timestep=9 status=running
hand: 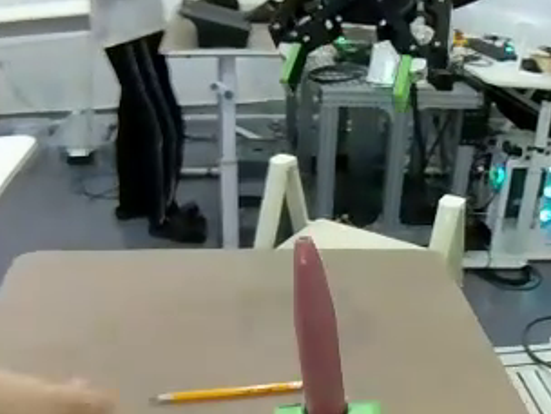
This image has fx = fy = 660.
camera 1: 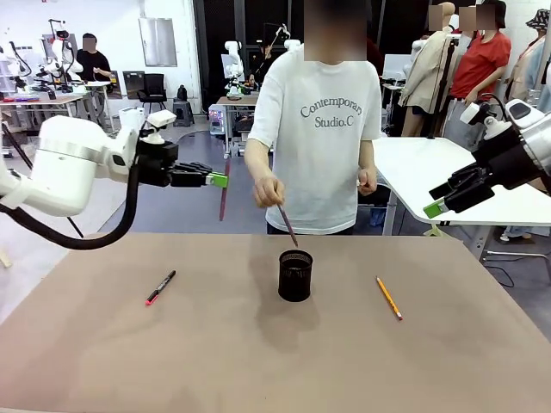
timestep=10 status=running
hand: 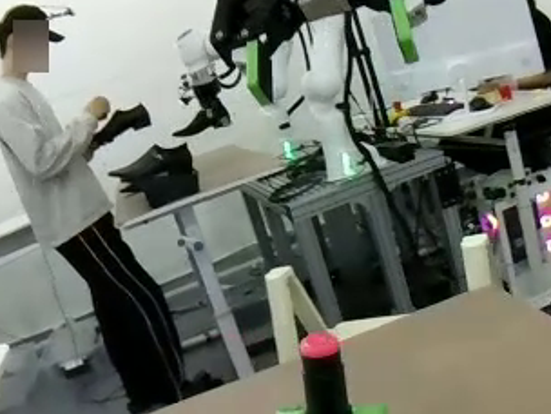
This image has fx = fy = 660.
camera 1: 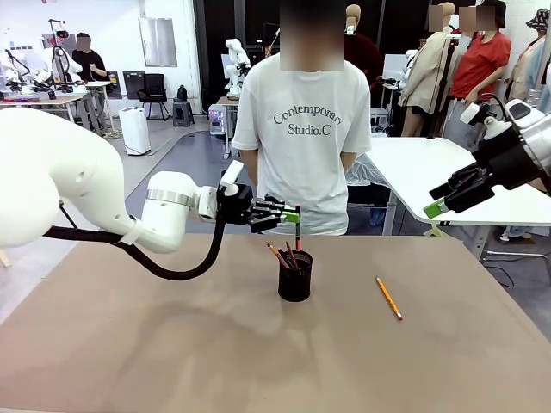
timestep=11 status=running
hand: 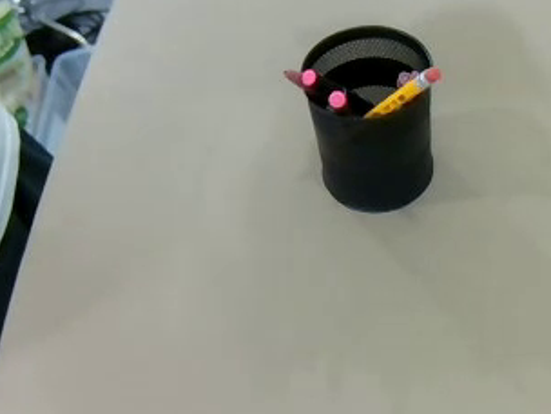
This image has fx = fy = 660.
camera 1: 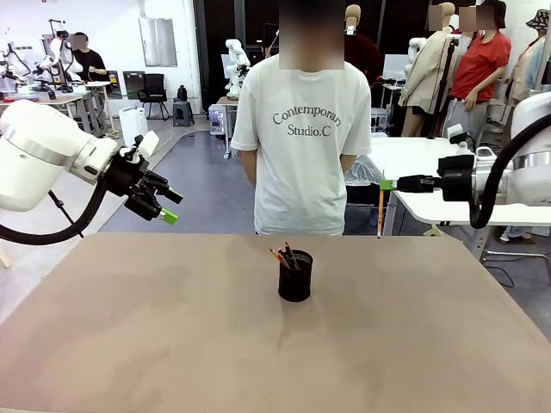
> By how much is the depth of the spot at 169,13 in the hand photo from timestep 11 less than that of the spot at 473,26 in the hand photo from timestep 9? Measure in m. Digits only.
2.13
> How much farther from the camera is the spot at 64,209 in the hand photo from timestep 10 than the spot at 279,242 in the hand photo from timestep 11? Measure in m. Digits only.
1.91
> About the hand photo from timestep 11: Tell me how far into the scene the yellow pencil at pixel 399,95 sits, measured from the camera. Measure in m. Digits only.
0.37
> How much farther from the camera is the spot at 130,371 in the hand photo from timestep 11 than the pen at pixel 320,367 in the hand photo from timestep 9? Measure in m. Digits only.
0.30
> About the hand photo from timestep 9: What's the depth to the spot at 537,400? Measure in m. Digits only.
0.82
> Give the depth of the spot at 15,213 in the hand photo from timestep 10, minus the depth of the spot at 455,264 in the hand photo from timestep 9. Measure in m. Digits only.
2.49
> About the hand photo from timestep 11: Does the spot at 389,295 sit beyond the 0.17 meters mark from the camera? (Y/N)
Y
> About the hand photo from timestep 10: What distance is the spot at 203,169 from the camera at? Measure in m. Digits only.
2.67
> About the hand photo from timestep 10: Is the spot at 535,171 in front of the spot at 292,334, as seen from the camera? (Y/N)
N
